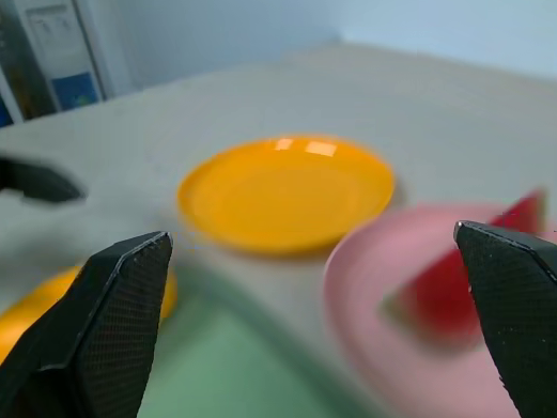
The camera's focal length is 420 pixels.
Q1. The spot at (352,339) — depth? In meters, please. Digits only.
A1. 0.24

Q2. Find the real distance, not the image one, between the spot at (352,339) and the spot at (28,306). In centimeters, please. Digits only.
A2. 19

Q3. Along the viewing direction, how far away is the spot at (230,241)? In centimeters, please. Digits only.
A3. 33

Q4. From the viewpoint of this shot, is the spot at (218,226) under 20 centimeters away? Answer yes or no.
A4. No

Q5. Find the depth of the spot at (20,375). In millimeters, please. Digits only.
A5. 55

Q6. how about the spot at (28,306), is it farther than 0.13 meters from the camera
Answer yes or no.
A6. Yes

